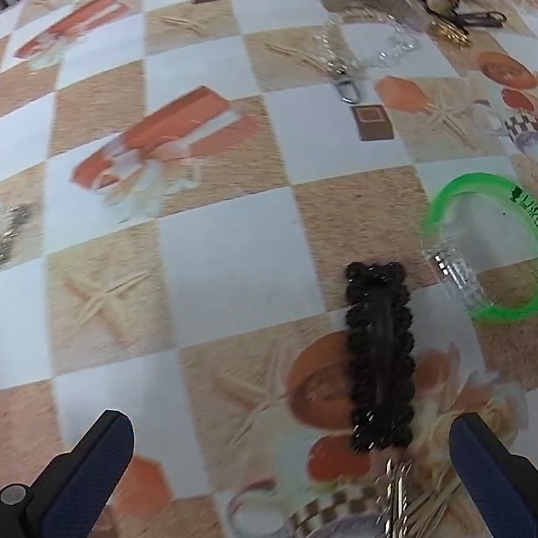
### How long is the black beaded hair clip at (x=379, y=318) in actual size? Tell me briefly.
The actual length of the black beaded hair clip at (x=379, y=318) is close to 7.8 cm.

